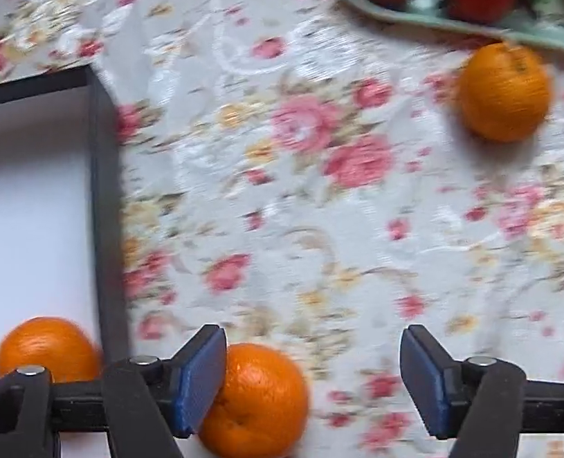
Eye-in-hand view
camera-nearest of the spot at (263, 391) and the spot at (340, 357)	The spot at (263, 391)
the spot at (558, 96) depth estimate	0.22 meters
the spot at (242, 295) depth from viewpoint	0.20 meters
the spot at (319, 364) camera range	0.19 meters
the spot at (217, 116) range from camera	0.22 meters
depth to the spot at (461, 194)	0.21 meters
